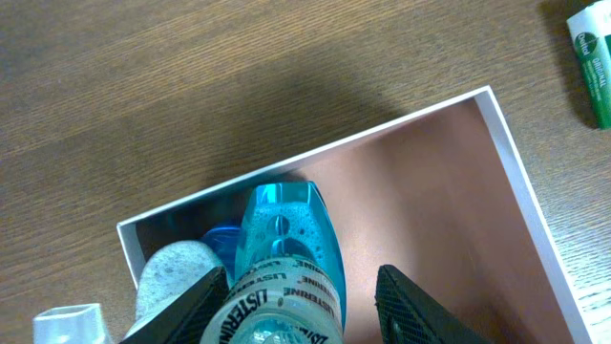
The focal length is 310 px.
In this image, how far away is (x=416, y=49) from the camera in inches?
9.53

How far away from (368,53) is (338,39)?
0.026 meters

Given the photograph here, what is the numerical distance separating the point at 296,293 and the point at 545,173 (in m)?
0.247

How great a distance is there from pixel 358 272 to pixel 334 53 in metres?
0.171

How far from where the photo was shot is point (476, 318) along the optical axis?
0.761 ft

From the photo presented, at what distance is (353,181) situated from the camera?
0.787 feet

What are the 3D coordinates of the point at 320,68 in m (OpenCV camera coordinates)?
(0.011, -0.081, 0.243)

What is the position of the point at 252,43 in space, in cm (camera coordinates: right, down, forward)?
(-4.2, -10.2, 24.5)

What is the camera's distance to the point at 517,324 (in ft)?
0.757

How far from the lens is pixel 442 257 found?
235 mm

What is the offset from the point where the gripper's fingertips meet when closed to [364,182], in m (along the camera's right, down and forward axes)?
(0.046, -0.026, 0.144)

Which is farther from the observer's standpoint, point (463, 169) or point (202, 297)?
point (463, 169)

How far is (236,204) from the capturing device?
235 mm

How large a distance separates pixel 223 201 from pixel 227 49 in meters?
0.120

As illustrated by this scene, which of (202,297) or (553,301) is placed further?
(553,301)

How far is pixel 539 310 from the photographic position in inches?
9.07

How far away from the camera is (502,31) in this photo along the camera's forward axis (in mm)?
240

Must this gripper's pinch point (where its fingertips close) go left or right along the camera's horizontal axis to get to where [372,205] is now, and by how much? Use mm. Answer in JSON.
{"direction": "right", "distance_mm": 52}

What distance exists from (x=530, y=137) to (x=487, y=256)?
0.319 feet

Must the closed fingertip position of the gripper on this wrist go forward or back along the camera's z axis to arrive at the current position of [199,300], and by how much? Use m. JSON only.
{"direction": "back", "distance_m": 0.024}

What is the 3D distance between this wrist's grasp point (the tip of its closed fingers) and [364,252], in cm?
15.3

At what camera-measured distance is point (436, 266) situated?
0.770 ft

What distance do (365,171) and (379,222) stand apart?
0.133 feet

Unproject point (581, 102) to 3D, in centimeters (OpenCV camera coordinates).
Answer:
(21.2, -5.3, 23.5)
